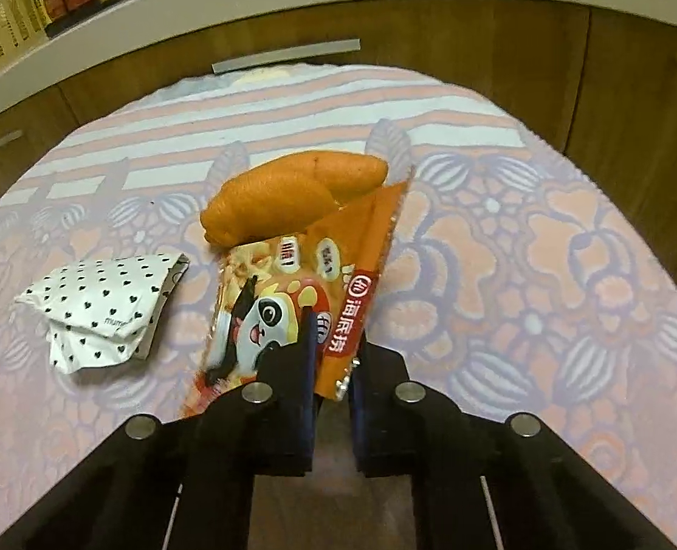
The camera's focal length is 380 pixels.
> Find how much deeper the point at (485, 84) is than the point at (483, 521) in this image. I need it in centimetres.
26.0 cm
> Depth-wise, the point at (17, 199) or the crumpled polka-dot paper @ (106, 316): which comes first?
the crumpled polka-dot paper @ (106, 316)
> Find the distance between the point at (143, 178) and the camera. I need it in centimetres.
23.2 cm
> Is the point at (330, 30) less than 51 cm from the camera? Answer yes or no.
yes
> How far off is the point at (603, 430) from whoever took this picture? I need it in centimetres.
10.8 cm
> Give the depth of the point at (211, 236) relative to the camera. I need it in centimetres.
16.7 cm
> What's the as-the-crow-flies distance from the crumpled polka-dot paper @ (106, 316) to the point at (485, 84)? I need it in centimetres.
35.8 cm
